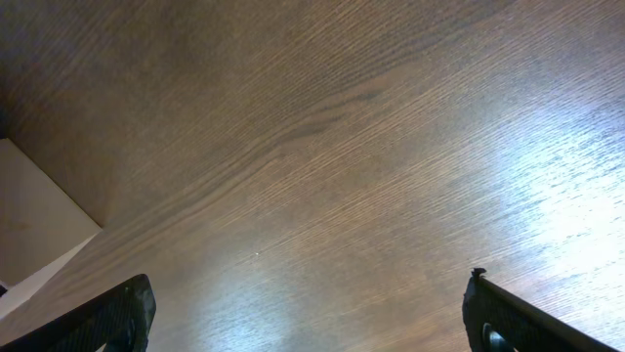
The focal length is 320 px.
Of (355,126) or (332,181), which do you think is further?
(332,181)

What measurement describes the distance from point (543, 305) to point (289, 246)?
0.823 ft

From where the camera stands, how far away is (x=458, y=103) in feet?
0.82

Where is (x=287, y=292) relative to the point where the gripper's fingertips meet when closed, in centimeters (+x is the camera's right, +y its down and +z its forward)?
(-2.4, 9.4, 25.1)

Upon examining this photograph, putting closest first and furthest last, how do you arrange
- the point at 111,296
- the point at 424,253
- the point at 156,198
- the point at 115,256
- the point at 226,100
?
the point at 111,296 → the point at 226,100 → the point at 424,253 → the point at 156,198 → the point at 115,256

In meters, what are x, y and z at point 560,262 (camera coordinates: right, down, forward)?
(0.226, 0.079, 0.283)

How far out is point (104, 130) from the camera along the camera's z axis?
0.31 meters

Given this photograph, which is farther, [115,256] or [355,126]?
[115,256]

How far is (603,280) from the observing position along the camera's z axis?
28.2 cm

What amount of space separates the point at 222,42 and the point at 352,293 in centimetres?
27.1

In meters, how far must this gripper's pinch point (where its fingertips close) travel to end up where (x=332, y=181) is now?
0.20

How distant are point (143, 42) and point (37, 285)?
0.28 m

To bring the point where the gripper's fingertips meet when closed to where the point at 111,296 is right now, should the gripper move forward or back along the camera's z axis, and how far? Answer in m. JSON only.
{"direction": "back", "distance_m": 0.018}

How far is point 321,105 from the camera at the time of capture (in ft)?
0.88

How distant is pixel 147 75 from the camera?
11.19 inches

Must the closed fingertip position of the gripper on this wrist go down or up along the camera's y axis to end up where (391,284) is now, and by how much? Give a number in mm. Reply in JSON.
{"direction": "down", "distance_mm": 75}

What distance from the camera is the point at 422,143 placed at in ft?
0.87

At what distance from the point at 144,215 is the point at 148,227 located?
0.01 meters

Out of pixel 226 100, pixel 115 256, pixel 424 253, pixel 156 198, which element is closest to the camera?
pixel 226 100

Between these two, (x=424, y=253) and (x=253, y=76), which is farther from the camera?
(x=424, y=253)

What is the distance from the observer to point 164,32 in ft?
0.88

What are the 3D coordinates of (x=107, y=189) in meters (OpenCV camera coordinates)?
(-0.215, 0.015, 0.336)

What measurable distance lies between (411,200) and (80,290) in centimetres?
42.0

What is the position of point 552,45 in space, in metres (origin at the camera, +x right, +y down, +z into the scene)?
(0.175, -0.093, 0.226)

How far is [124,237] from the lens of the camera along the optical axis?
35.6 centimetres

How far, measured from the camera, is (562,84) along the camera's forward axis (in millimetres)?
234

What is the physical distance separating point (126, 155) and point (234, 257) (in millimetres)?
152
